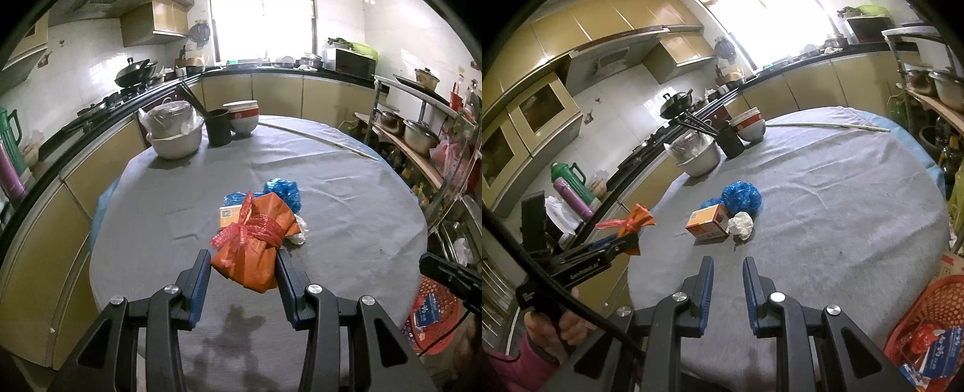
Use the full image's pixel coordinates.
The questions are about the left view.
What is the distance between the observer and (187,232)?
1.064ft

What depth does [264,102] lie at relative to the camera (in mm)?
1385

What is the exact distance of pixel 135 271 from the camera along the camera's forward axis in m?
0.268

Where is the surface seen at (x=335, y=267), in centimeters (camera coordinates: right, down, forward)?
(14.9, 9.5, 25.5)

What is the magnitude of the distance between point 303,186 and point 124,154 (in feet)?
2.127

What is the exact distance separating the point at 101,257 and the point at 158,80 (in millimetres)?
1495

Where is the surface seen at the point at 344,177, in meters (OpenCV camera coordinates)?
(0.261, -0.073, 0.406)

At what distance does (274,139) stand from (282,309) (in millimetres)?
488

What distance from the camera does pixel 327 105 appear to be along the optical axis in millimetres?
1302

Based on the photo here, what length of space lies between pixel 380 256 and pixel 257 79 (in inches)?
59.61

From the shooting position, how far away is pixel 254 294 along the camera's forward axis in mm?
240

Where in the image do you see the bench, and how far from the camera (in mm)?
[346,187], 380 mm

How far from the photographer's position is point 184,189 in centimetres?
41.2

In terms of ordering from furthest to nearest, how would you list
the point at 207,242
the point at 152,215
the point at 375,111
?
the point at 375,111, the point at 152,215, the point at 207,242

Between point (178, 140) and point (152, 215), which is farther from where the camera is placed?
point (178, 140)

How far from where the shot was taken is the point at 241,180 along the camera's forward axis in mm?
418

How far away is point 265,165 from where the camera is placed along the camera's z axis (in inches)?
17.85

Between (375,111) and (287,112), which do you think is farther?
(287,112)

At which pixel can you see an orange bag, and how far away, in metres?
(259,245), 0.112 metres
